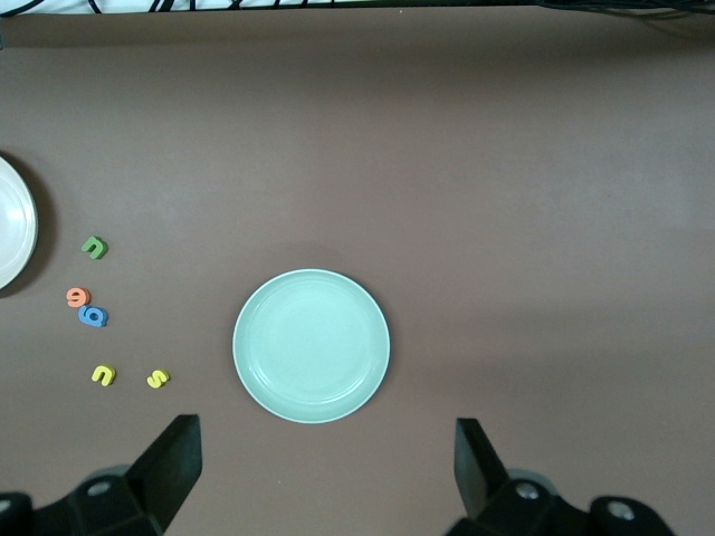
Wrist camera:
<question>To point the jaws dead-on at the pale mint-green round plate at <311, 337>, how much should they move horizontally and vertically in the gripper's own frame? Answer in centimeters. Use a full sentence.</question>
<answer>Aligning the claw with the pale mint-green round plate at <311, 337> in gripper coordinates takes 5.0 cm to the left and 7.6 cm down.</answer>
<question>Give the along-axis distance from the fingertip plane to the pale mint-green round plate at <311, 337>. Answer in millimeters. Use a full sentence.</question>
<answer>Along the gripper's pointing direction, the pale mint-green round plate at <311, 337> lies ahead of the fingertips by 397 mm.</answer>
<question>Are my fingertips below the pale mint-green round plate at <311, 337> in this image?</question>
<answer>Yes.</answer>
